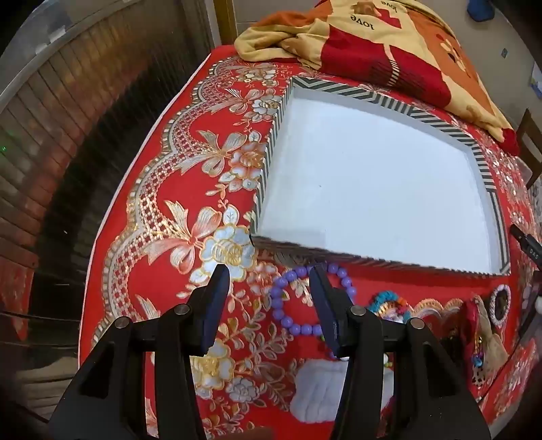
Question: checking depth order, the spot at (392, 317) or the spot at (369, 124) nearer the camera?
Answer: spot at (392, 317)

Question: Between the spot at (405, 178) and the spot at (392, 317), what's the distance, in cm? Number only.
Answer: 15.4

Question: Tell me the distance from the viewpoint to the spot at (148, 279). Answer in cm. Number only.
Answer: 17.2

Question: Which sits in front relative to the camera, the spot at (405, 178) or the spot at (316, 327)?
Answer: spot at (316, 327)

